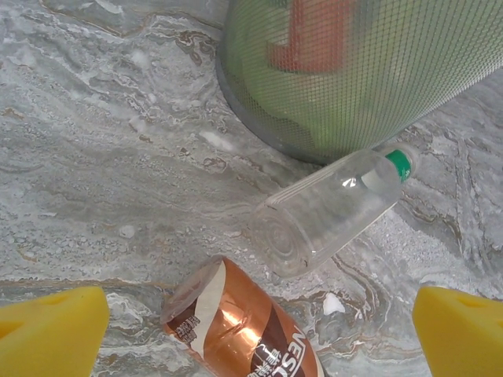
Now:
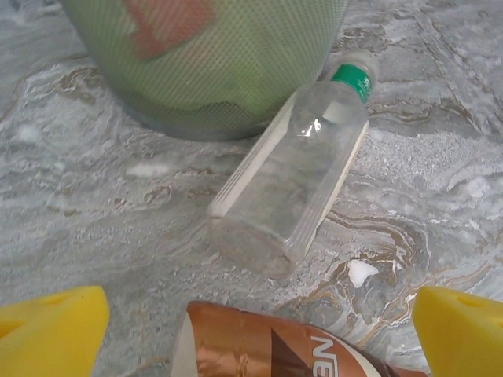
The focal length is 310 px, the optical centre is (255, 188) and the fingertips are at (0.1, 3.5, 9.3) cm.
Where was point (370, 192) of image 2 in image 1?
[366, 252]
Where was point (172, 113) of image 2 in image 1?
[257, 109]
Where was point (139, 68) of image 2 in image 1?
[261, 67]
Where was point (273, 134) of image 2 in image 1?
[329, 171]
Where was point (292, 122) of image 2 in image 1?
[338, 169]
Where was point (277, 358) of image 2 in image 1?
[270, 327]
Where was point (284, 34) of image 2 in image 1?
[381, 110]
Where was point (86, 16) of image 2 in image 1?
[254, 14]
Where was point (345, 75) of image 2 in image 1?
[395, 159]
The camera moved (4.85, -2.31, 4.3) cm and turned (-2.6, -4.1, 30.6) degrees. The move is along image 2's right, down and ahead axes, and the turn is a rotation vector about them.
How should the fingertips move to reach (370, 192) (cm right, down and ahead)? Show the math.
Same point in image 1: (366, 252)
Lens distortion: small
With the camera's turn undone = (366, 252) rotated by (2.6, 4.1, -30.6) degrees = (404, 167)
Shift in x = 404 - 370 = 34 px
Pixels from centre = 404 - 255 = 149 px
Depth = (focal length * move right - pixels from centre * move ahead) / shift = (310 * 4.85 - 149 * 4.3) / 34 = (1503.5 - 640.7) / 34 = 862.8 / 34 = 25.4 cm
Right of the camera = (x - centre x) * depth / focal length = (370 - 255) * 25.4 / 310 = 9.4 cm
Down from the camera = (y - centre y) * depth / focal length = (192 - 188) * 25.4 / 310 = 0.3 cm
From the fingertips = (right, down, depth) - fingertips = (9.4, 0.3, 25.4) - (0.1, 3.5, 9.3) = (9.3, -3.2, 16.1) cm
Between the fingers? no
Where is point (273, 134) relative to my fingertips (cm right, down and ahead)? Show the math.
Same point in image 1: (329, 171)
Lens distortion: small
With the camera's turn undone = (329, 171) rotated by (2.6, 4.1, -30.6) degrees = (329, 115)
Shift in x = 329 - 273 = 56 px
Pixels from centre = 329 - 255 = 74 px
Depth = (focal length * move right - pixels from centre * move ahead) / shift = (310 * 4.85 - 74 * 4.3) / 56 = (1503.5 - 318.2) / 56 = 1185.3 / 56 = 21.2 cm
Right of the camera = (x - centre x) * depth / focal length = (273 - 255) * 21.2 / 310 = 1.2 cm
Down from the camera = (y - centre y) * depth / focal length = (134 - 188) * 21.2 / 310 = -3.7 cm
From the fingertips = (right, down, depth) - fingertips = (1.2, -3.7, 21.2) - (0.1, 3.5, 9.3) = (1.1, -7.2, 11.9) cm
Between the fingers? no
